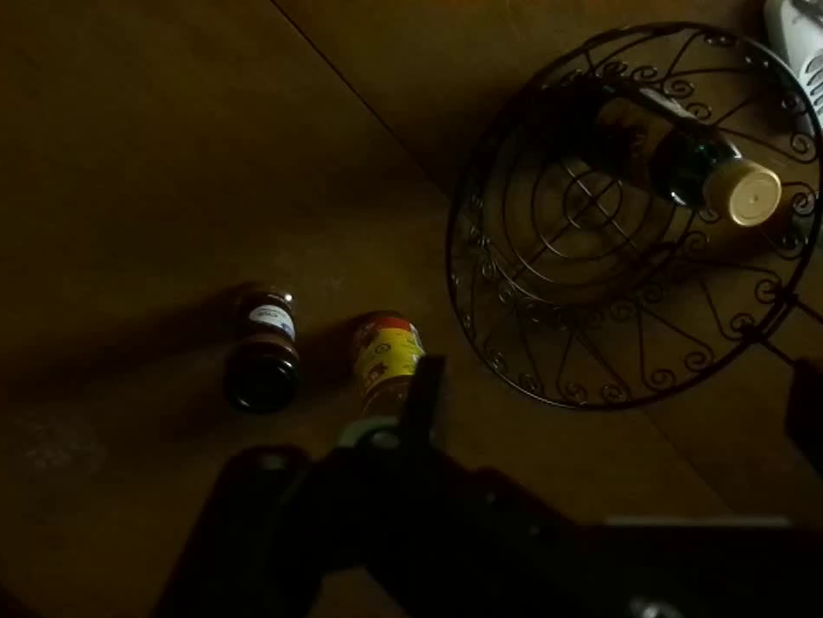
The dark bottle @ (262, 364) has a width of 4.1 centimetres.
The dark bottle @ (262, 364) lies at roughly 42.4 centimetres from the camera.
